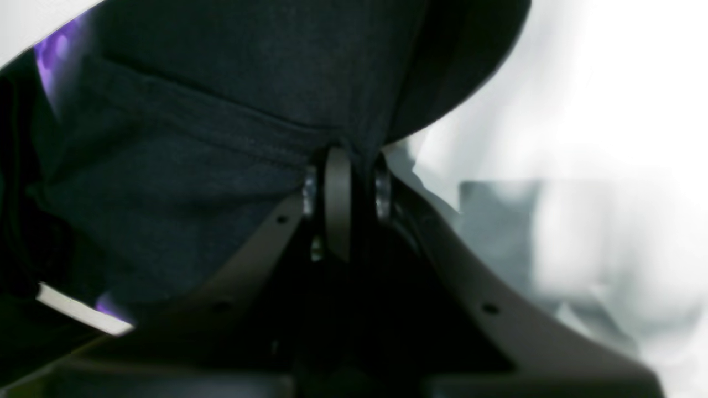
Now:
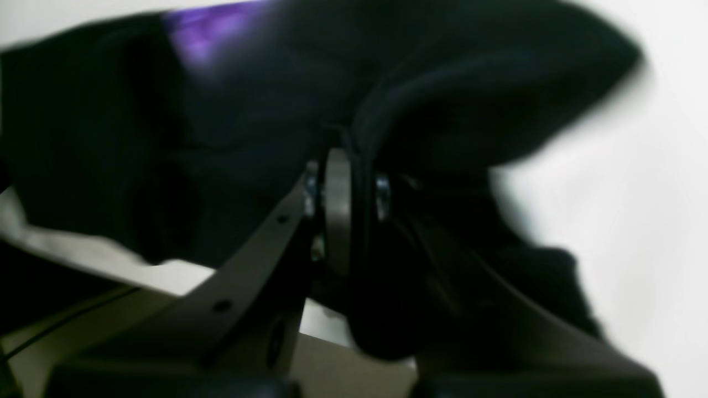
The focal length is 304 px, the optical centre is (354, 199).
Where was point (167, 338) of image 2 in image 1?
on the gripper
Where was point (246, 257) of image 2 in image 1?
on the gripper
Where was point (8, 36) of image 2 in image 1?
out of view
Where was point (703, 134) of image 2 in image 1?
out of view
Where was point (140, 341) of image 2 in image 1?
on the gripper
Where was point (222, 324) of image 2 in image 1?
on the gripper
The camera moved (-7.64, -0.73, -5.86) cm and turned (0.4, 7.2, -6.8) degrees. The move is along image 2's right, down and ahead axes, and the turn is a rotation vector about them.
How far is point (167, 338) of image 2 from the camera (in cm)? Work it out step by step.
Same point in image 1: it moves with the camera, so can't triangulate
Depth ~ 4.9 cm
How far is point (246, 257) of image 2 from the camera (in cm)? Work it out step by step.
Same point in image 1: it moves with the camera, so can't triangulate
Depth ~ 7.1 cm
